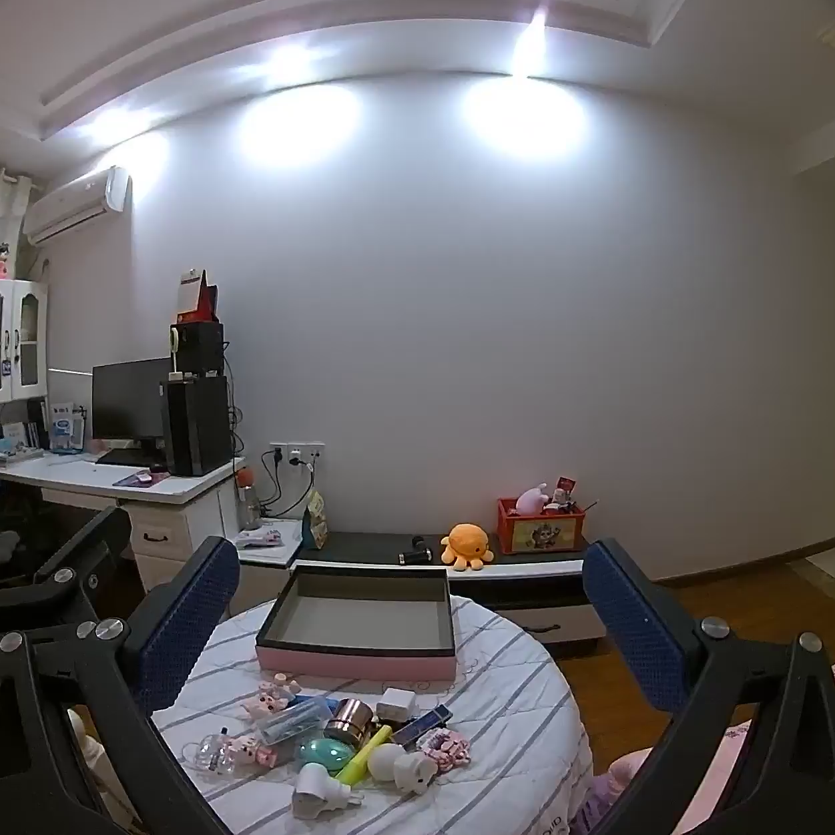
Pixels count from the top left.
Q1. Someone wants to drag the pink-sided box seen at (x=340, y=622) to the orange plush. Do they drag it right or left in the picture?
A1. Right

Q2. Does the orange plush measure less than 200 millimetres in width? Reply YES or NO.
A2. YES

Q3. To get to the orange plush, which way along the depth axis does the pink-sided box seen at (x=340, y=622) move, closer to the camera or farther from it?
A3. Farther

